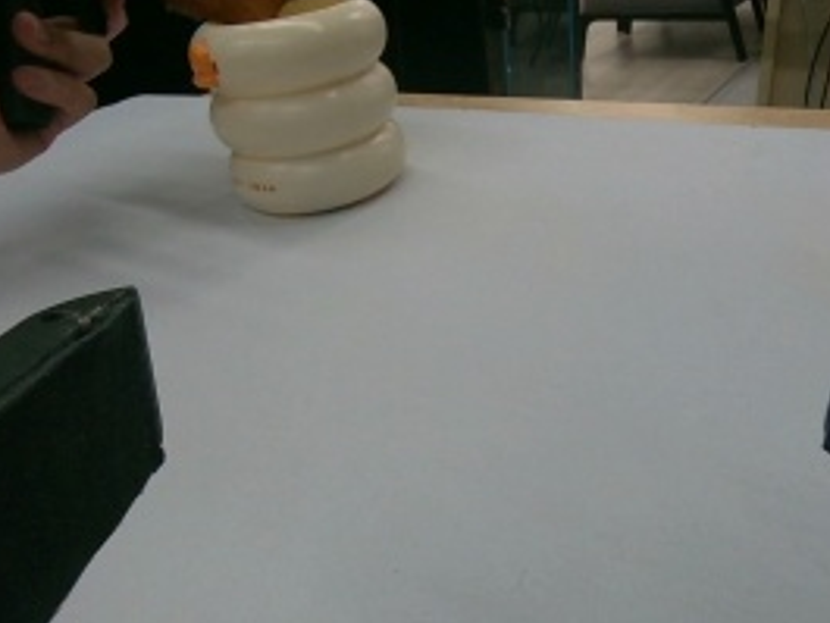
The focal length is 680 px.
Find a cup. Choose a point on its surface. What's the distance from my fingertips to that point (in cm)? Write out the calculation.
Where the fingertips would meet: at (497, 361), depth ≈ 11.2 cm
Cup: at (305, 101), depth ≈ 34.0 cm
Forward = object depth − fingertip depth = 34.0 − 11.2 = 22.8 cm
Right of the fingertips ≈ -7.8 cm
Down from the fingertips ≈ -11.7 cm
Straight-line distance = √(forward² + right² + down²) = √(22.8² + (-7.8)² + (-11.7)²) = 26.8 cm
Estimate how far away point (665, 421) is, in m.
0.204
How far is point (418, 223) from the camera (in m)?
0.347
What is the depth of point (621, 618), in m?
0.153
